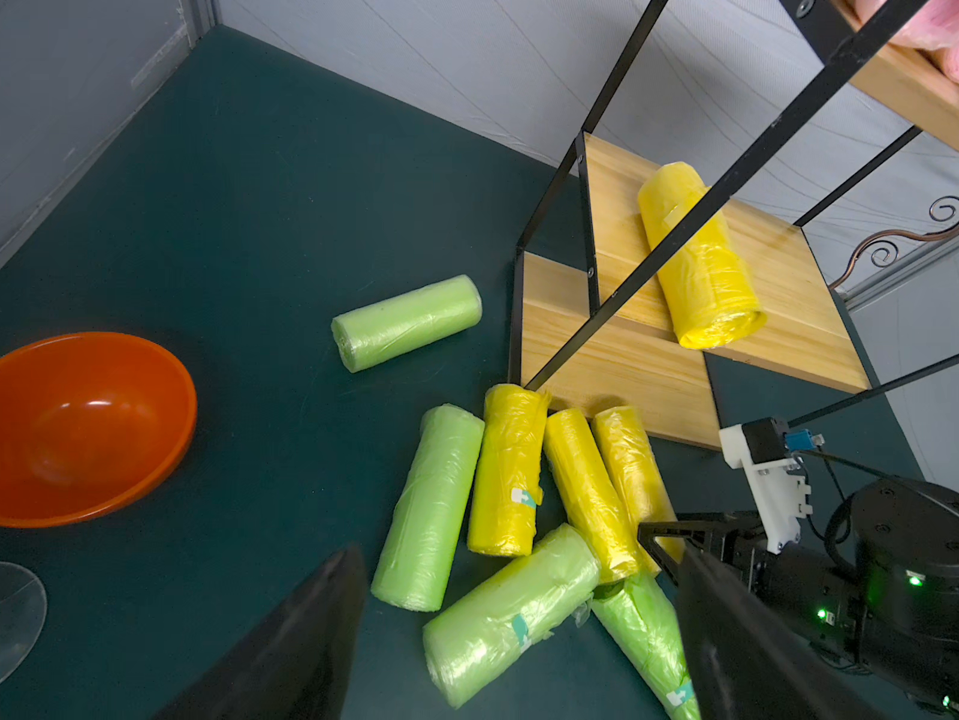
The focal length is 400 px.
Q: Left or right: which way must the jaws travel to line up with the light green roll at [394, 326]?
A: left
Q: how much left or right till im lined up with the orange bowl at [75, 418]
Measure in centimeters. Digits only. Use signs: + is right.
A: -29
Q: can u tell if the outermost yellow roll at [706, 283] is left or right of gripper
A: right
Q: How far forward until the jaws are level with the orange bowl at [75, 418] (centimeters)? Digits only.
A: 15
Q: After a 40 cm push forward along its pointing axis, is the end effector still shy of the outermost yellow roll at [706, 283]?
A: No
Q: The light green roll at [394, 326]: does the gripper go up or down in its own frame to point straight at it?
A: down
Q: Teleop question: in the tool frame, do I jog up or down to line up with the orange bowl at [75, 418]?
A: down
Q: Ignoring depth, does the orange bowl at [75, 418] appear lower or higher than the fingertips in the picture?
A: Higher
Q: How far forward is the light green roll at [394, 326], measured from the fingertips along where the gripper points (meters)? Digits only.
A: 0.27
